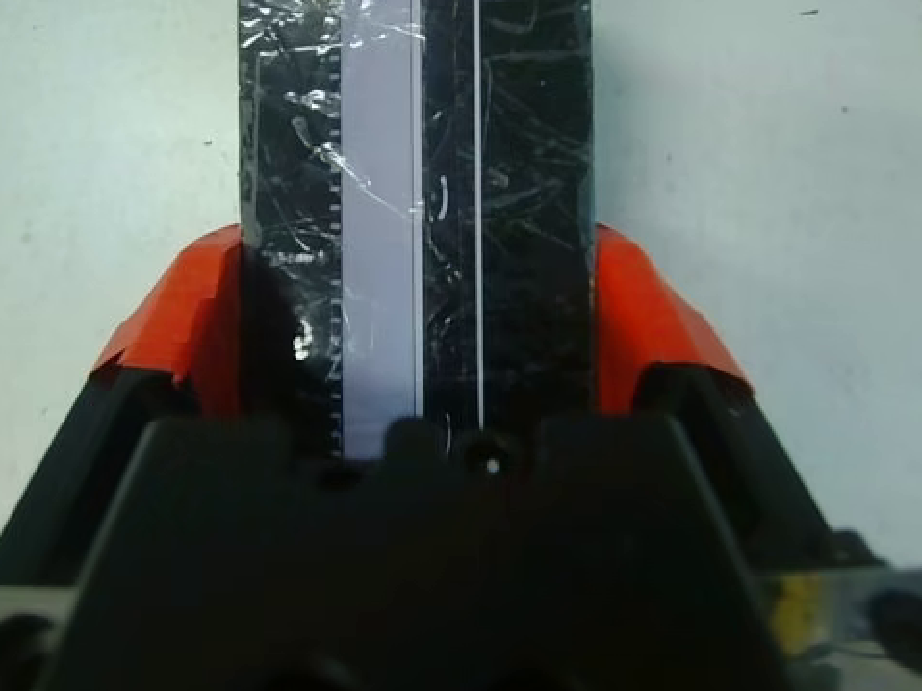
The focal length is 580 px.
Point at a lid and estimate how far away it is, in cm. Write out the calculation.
Pixel: (410, 93)
Opposite edges: (240, 141), (589, 135)
Apparent size = √((589 − 240)² + (141 − 135)²) = 349 px
True size ≈ 6.3 cm
Distance from the camera = focal length × true size / apparent size = 580 × 6.3 / 349 = 10.5 cm
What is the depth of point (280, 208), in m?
0.11
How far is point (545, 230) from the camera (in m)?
0.10
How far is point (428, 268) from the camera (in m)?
0.10
